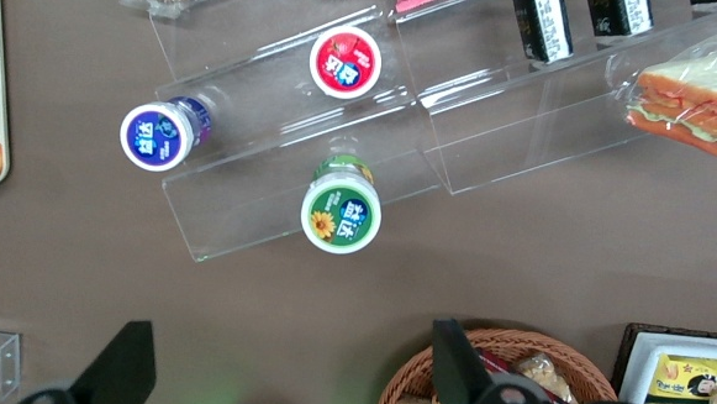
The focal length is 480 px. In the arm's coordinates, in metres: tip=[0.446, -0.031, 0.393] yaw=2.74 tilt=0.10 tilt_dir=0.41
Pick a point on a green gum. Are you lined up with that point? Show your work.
Green gum: pixel (342, 209)
Where the gripper would land: (331, 190)
Gap right in the picture ≈ 0.008 m
Gap up in the picture ≈ -0.013 m
Picture right, in the arm's axes = (cos(yaw), sin(yaw)) = (cos(2.74), sin(2.74)) = (-0.920, 0.391)
Picture up, in the arm's axes = (-sin(yaw), cos(yaw)) = (-0.391, -0.920)
Move = gap right × picture right + gap up × picture up = 0.008 × (-0.920, 0.391) + (-0.013) × (-0.391, -0.920) = (-0.002, 0.015) m
New position = tip + move = (0.446, -0.031) + (-0.002, 0.015) = (0.444, -0.016) m
Distance to move = √((-0.002)² + 0.015²) = 0.015 m
Lined up (within 0.02 m)? 0.015 < 0.02, so yes
